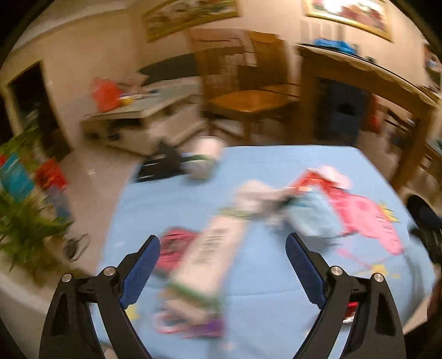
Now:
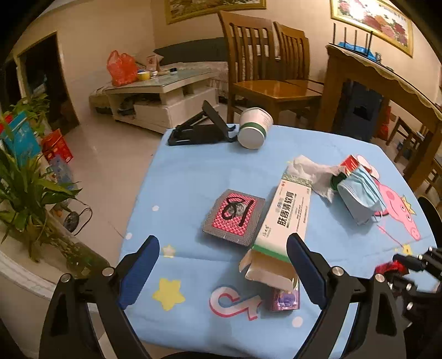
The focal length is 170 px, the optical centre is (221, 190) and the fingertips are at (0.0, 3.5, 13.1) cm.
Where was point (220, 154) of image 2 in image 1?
[174, 188]
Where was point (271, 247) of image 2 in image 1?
[185, 284]
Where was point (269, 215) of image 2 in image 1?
[191, 255]
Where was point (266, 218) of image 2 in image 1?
[188, 258]
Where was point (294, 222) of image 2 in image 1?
[216, 260]
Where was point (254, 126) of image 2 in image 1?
[200, 158]
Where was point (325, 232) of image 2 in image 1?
[263, 263]
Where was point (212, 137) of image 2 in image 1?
[170, 171]
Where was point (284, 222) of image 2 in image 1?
[206, 261]
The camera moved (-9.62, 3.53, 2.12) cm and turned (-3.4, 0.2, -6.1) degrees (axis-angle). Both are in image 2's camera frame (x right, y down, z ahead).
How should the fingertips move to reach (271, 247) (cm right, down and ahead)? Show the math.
In image 1: (185, 284)
Lens distortion: too large to triangulate
Depth ≈ 14.3 cm
Right of the camera ≈ 4.5 cm
Down from the camera ≈ 5.1 cm
Offset = (right, down, depth) - fingertips = (4.5, 5.1, 14.3) - (0.0, 3.5, 13.1) = (4.5, 1.6, 1.2) cm
Would the fingertips close on that exact spot? no
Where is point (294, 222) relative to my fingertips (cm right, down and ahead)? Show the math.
In image 1: (216, 260)
Lens distortion: too large to triangulate
Depth ≈ 16.8 cm
Right of the camera ≈ 7.8 cm
Down from the camera ≈ 3.4 cm
Offset = (right, down, depth) - fingertips = (7.8, 3.4, 16.8) - (0.0, 3.5, 13.1) = (7.8, -0.1, 3.7) cm
Would the fingertips close on that exact spot? no
